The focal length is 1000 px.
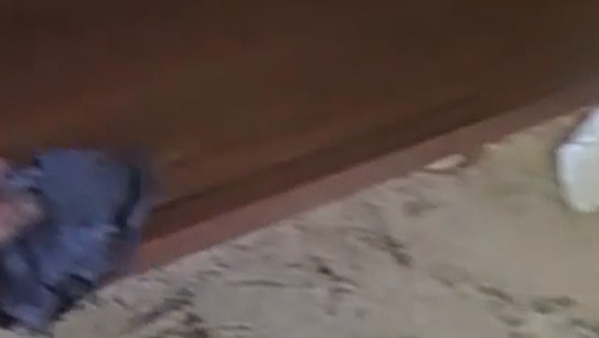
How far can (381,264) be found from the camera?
712mm

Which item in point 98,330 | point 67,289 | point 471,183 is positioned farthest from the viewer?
point 471,183

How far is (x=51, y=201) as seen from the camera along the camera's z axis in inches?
22.93

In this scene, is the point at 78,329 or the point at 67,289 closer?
the point at 67,289

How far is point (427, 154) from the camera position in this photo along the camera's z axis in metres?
0.77

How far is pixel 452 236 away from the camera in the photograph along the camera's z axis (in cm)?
73.0

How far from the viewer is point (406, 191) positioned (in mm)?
760

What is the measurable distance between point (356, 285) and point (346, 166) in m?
0.09

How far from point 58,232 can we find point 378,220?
0.867 ft

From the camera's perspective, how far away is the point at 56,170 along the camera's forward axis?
580mm

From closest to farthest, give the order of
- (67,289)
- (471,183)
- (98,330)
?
1. (67,289)
2. (98,330)
3. (471,183)

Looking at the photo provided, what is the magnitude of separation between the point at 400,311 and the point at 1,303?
27.1 cm

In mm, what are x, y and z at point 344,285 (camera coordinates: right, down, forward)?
(32, 82, 701)

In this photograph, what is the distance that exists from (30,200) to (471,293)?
0.31 metres

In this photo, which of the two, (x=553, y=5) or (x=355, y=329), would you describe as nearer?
(x=355, y=329)

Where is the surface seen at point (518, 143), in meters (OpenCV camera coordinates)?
(0.171, -0.020, 0.794)

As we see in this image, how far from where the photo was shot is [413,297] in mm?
699

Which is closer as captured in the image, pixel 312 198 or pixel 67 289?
pixel 67 289

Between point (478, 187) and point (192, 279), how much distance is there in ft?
0.76

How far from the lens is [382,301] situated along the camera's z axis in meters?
0.69

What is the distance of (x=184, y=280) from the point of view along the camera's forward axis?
69.8 centimetres

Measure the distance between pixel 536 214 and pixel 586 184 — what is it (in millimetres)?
48

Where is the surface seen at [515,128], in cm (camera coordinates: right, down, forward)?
(16.9, -3.1, 79.2)
